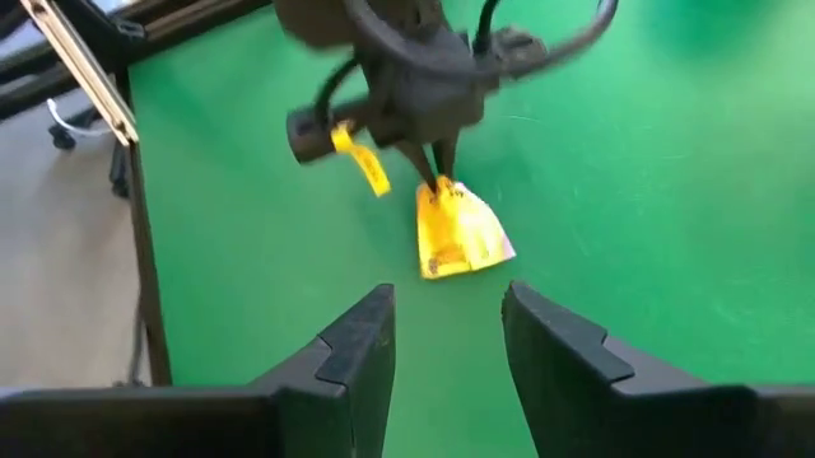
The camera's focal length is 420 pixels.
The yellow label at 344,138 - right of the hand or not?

no

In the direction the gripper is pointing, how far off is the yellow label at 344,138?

170 millimeters

